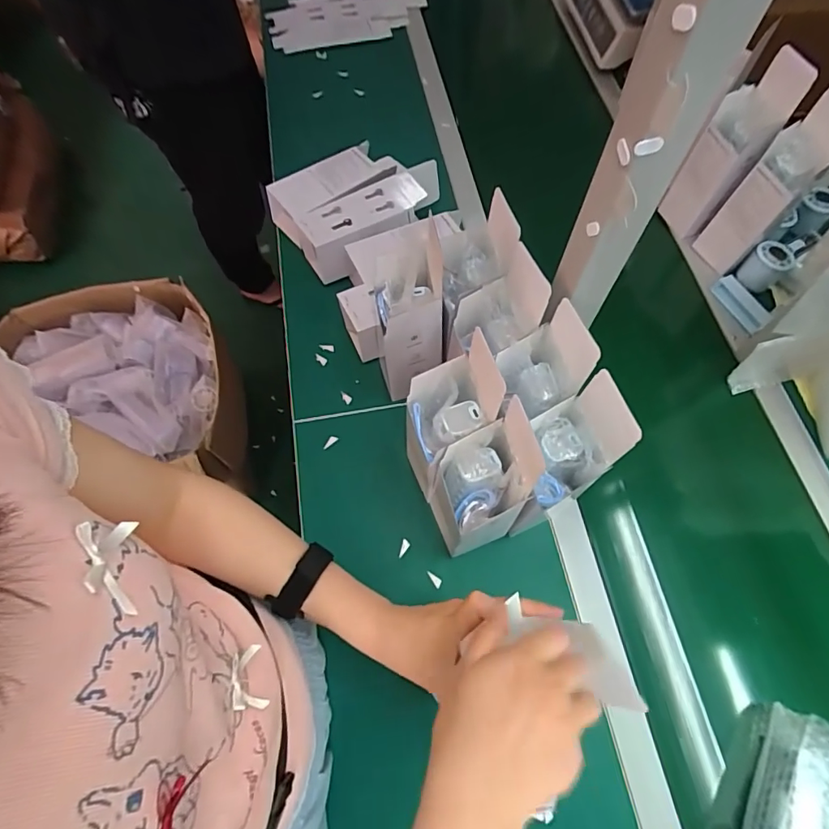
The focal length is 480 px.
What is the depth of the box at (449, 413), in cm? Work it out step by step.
Endpoints: (478, 329), (426, 497)
True size ~ 17.4 cm
Size in pixels = sqrt((478 - 426)**2 + (497 - 329)**2) = 176 px
Depth = focal length * true size / size in pixels = 480 * 17.4 / 176 = 47.5 cm
